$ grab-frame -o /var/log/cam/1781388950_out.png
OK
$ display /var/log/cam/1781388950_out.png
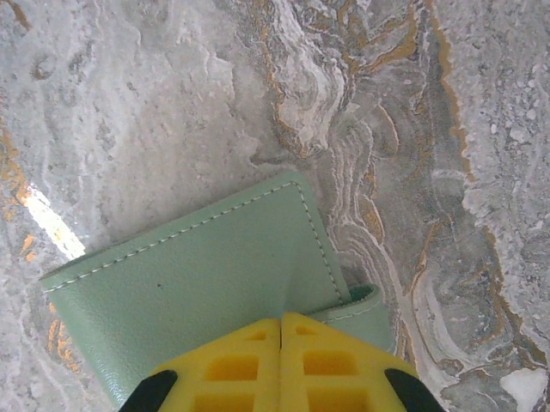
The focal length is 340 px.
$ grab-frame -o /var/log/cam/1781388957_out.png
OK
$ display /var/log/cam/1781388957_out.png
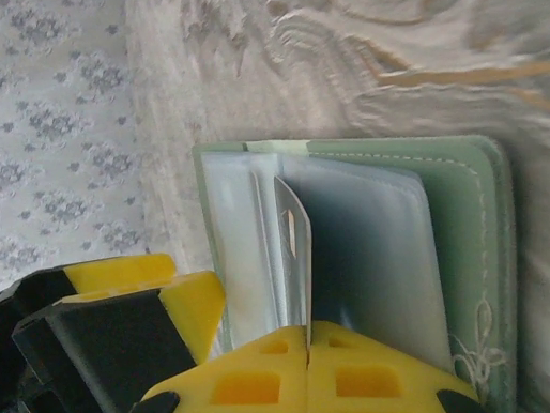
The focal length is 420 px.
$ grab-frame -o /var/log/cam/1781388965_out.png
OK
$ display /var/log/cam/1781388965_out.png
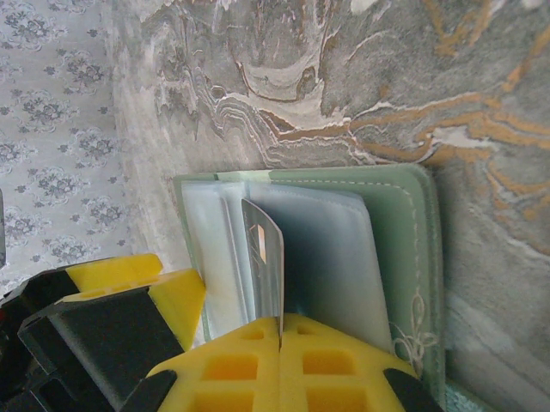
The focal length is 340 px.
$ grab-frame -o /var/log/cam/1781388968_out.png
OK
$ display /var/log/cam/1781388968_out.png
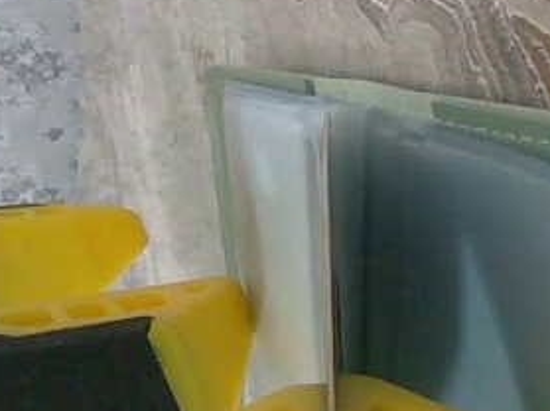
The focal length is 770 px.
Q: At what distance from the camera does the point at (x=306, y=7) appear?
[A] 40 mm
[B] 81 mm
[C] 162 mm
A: [C] 162 mm
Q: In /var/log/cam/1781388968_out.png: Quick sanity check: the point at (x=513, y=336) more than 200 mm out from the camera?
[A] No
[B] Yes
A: [A] No
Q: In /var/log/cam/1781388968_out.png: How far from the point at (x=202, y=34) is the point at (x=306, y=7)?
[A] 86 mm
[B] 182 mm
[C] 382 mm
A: [A] 86 mm
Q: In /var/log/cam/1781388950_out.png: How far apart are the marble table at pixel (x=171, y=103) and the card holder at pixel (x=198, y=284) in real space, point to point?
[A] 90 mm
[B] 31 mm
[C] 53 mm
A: [C] 53 mm
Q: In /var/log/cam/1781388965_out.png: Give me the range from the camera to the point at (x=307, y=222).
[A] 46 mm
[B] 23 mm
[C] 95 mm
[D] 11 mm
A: [C] 95 mm
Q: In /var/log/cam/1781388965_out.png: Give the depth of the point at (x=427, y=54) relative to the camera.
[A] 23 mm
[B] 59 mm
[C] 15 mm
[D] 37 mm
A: [B] 59 mm
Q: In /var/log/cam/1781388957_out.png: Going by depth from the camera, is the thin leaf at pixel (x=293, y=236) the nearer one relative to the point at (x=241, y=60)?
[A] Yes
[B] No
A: [A] Yes
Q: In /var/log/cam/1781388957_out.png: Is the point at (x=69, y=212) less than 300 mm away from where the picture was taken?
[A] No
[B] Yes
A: [A] No
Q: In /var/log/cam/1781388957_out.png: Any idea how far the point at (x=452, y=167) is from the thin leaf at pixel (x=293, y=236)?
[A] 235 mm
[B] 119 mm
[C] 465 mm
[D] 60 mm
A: [D] 60 mm
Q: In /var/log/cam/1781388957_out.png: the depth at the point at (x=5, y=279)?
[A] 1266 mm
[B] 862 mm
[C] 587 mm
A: [C] 587 mm
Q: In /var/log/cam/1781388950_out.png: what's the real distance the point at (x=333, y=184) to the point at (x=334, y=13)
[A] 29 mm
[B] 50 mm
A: [B] 50 mm
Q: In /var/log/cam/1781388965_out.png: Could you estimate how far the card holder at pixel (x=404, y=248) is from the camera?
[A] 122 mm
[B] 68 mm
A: [B] 68 mm
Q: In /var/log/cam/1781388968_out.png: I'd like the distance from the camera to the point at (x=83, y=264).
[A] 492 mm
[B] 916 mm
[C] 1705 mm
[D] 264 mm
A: [D] 264 mm
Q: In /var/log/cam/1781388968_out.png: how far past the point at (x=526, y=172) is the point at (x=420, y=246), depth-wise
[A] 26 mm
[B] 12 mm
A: [A] 26 mm
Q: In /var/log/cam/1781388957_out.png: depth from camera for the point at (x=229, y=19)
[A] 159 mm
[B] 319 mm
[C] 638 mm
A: [A] 159 mm
